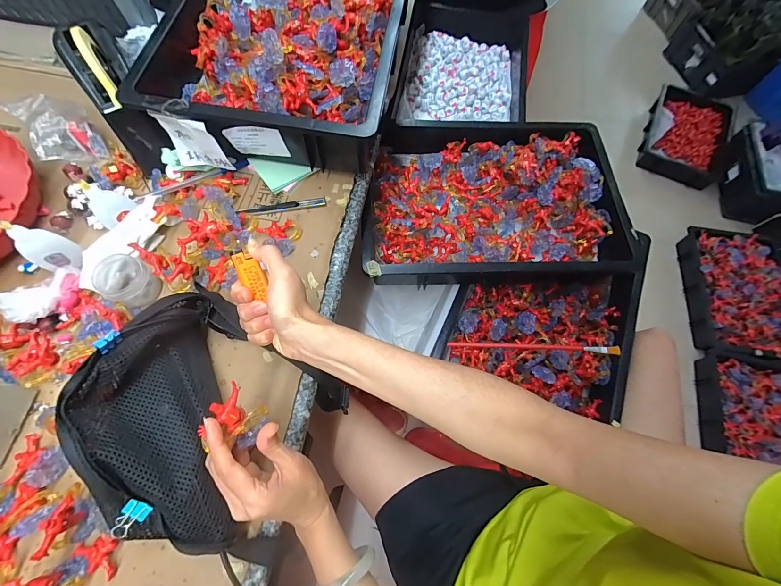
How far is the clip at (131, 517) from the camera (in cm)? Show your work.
Edge pixels: (144, 502), (114, 537)
Actual span: about 3.8 cm
Apparent span = sqrt((144 - 114)^2 + (537 - 502)^2) = 46 px
Focal length: about 350 px
Depth = focal length * actual span / apparent span = 350 * 3.8 / 46 = 28.9 cm
